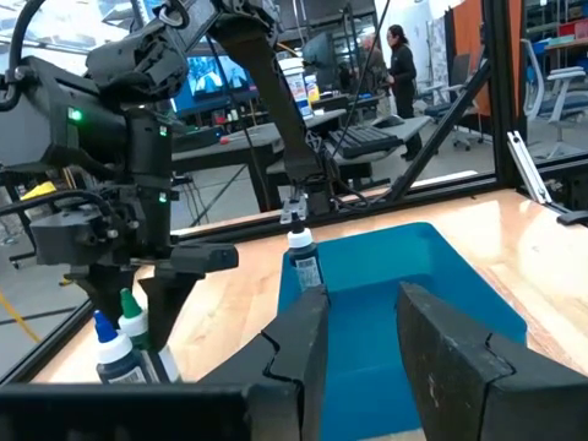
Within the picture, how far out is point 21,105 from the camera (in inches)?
10.81

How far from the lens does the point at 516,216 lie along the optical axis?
0.58 m

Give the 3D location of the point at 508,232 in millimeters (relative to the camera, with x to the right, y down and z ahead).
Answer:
(305, 17, 540)

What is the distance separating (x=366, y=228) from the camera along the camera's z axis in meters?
0.68

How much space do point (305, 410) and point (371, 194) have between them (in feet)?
2.50

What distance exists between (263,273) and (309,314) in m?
0.53

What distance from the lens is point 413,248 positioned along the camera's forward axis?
47.1 cm

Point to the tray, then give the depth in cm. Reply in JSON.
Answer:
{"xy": [360, 325], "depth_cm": 42.2}

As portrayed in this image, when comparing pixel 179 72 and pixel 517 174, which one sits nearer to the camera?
pixel 179 72

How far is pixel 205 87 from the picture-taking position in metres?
1.34

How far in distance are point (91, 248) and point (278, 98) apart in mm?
411

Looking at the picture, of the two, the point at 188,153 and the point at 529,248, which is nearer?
the point at 529,248

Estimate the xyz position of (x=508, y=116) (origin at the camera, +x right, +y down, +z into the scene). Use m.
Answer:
(0.369, -0.178, 0.654)

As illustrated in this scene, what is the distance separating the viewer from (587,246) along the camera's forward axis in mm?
454

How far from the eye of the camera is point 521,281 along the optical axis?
421 millimetres

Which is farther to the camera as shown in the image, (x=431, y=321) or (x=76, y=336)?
(x=76, y=336)

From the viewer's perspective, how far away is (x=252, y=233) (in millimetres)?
764

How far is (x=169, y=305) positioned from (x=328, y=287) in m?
0.23
